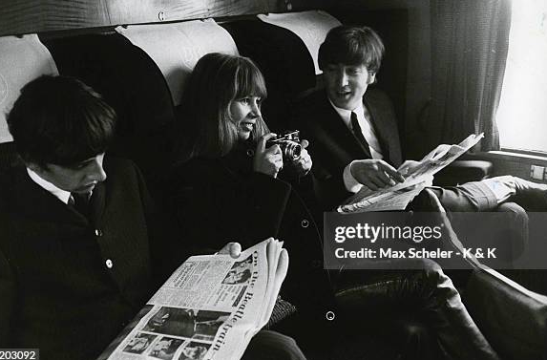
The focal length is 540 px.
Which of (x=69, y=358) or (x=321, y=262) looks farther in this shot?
(x=321, y=262)

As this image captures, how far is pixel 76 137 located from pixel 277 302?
0.47 m

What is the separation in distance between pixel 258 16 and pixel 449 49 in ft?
1.22

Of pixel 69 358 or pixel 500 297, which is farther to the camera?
pixel 500 297

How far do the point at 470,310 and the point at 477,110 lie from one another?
0.39 m

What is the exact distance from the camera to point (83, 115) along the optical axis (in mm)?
813

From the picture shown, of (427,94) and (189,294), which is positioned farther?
(427,94)

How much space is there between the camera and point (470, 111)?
3.45 feet

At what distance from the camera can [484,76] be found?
104 centimetres

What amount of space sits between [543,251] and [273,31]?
687mm

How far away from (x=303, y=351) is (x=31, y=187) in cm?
56

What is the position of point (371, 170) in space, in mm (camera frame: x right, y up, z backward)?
(193, 19, -1059)

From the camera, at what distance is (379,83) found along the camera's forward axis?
1.06 meters

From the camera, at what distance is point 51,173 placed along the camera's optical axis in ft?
2.73

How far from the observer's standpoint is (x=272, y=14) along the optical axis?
1053mm

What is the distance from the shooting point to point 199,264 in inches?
37.7

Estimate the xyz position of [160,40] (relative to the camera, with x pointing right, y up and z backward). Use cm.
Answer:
(-19, 24, -93)

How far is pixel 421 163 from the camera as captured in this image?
1.07m

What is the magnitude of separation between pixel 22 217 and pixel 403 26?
0.76m

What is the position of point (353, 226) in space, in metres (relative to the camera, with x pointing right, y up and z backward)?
(0.16, -0.09, -1.05)

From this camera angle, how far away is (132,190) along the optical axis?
0.91 metres
